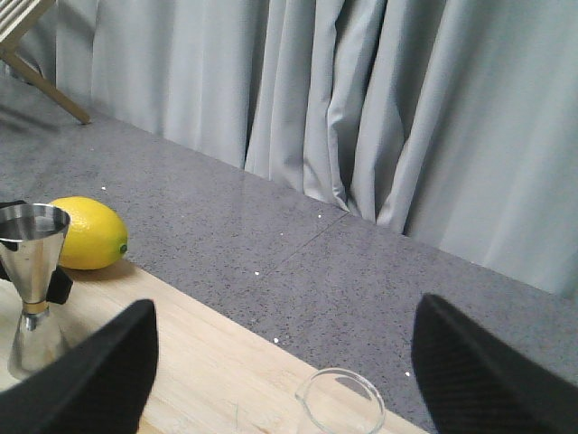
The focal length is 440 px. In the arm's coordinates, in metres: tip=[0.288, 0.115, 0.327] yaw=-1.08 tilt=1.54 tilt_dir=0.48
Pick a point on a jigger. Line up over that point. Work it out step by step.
Jigger: at (32, 230)
Going straight down, the gripper lands: below the image
Gap right in the image ≈ -0.154 m
Gap up in the image ≈ 0.162 m
Image right, in the arm's axes = (cos(yaw), sin(yaw)) = (cos(-1.08), sin(-1.08)) = (0.471, -0.882)
Image up, in the arm's axes = (-sin(yaw), cos(yaw)) = (0.882, 0.471)
Move = gap right × image right + gap up × image up = -0.154 × (0.471, -0.882) + 0.162 × (0.882, 0.471) = (0.070, 0.212) m
Target = tip + move = (0.288, 0.115) + (0.070, 0.212) = (0.358, 0.327) m
Length of the move = √(0.070² + 0.212²) = 0.223 m
Lined up to begin with (within 0.02 m)? 0.223 ≥ 0.02, so no
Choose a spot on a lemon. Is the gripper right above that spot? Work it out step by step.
Lemon: at (97, 237)
Going straight down, the gripper lands: below the image
Gap right in the image ≈ -0.152 m
Gap up in the image ≈ 0.254 m
Image right, in the arm's axes = (cos(yaw), sin(yaw)) = (cos(-1.08), sin(-1.08)) = (0.471, -0.882)
Image up, in the arm's axes = (-sin(yaw), cos(yaw)) = (0.882, 0.471)
Move = gap right × image right + gap up × image up = -0.152 × (0.471, -0.882) + 0.254 × (0.882, 0.471) = (0.152, 0.254) m
Target = tip + move = (0.288, 0.115) + (0.152, 0.254) = (0.440, 0.369) m
Length of the move = √(0.152² + 0.254²) = 0.296 m
Lined up (within 0.02 m)? 0.296 ≥ 0.02, so no
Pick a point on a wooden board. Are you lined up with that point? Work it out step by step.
Wooden board: at (223, 380)
Going straight down, the gripper lands: below the image
Gap right in the image ≈ -0.028 m
Gap up in the image ≈ 0.162 m
Image right, in the arm's axes = (cos(yaw), sin(yaw)) = (cos(-1.08), sin(-1.08)) = (0.471, -0.882)
Image up, in the arm's axes = (-sin(yaw), cos(yaw)) = (0.882, 0.471)
Move = gap right × image right + gap up × image up = -0.028 × (0.471, -0.882) + 0.162 × (0.882, 0.471) = (0.130, 0.101) m
Target = tip + move = (0.288, 0.115) + (0.130, 0.101) = (0.418, 0.216) m
Length of the move = √(0.130² + 0.101²) = 0.165 m
Lined up (within 0.02 m)? 0.165 ≥ 0.02, so no
